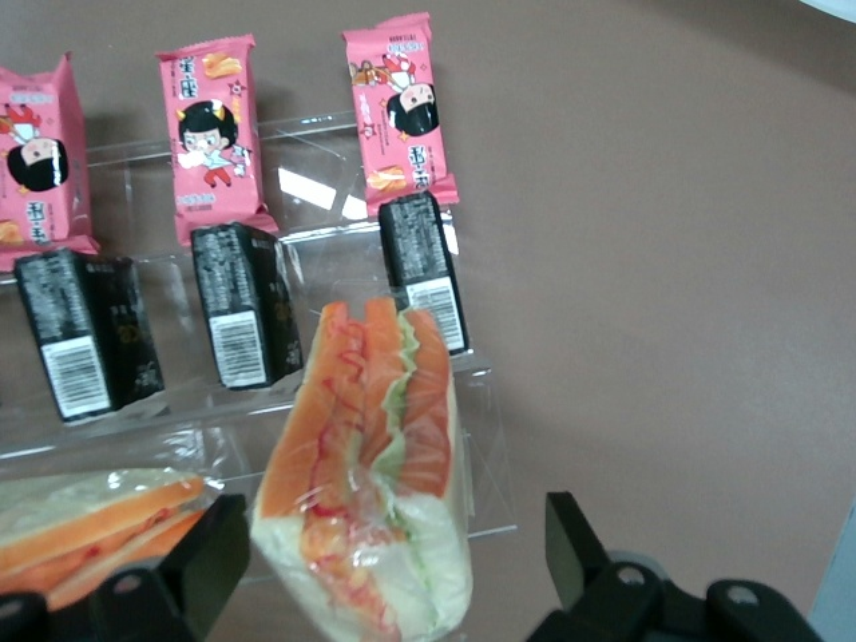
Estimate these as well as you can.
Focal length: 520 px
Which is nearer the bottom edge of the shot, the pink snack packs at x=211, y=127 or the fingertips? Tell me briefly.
The fingertips are closer to the bottom edge than the pink snack packs at x=211, y=127.
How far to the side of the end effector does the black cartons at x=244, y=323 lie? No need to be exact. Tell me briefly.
Approximately 73 millimetres to the left.
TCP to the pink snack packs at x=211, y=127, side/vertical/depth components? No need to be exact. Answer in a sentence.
The pink snack packs at x=211, y=127 are 118 millimetres to the left, 146 millimetres up and 158 millimetres forward.
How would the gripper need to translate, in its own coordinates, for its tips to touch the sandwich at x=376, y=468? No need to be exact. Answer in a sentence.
The move is 4 millimetres to the left, 21 millimetres up and 26 millimetres back.
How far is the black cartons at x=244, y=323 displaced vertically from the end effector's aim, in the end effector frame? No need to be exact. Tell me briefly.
Moving 44 millimetres up aligns it.
